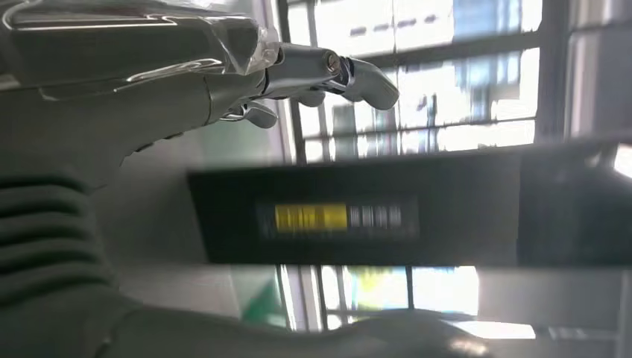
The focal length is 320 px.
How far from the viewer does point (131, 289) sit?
12.99 inches
